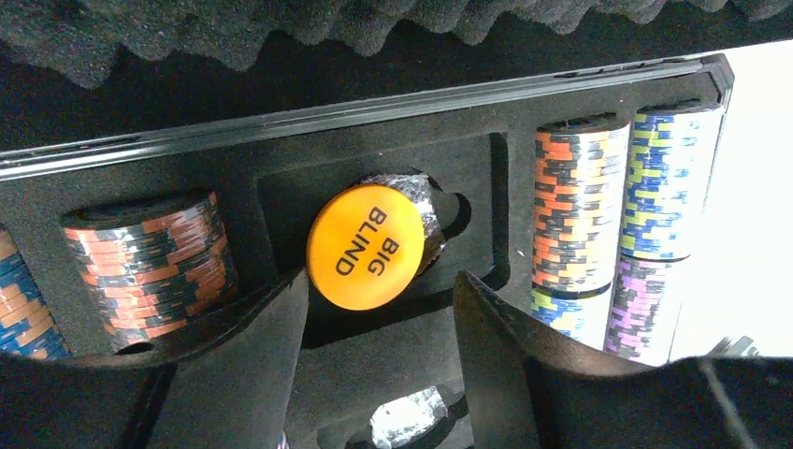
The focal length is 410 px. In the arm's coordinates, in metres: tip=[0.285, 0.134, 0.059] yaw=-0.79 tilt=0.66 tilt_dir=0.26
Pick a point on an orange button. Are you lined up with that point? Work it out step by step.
Orange button: pixel (367, 231)
Going straight down, the gripper lands at: (377, 273)
Offset right in the picture ≈ -0.004 m
Offset up in the picture ≈ 0.016 m
Picture right, in the arm's axes = (cos(yaw), sin(yaw)) = (cos(-0.79), sin(-0.79)) = (0.704, -0.710)
Picture up, in the arm's axes = (-sin(yaw), cos(yaw)) = (0.710, 0.704)
Move = offset right × picture right + offset up × picture up = -0.004 × (0.704, -0.710) + 0.016 × (0.710, 0.704) = (0.009, 0.014) m
New position = tip + move = (0.285, 0.134) + (0.009, 0.014) = (0.294, 0.148) m
Length of the move = √(0.009² + 0.014²) = 0.017 m
Lined up (within 0.02 m)? 0.017 < 0.02, so yes
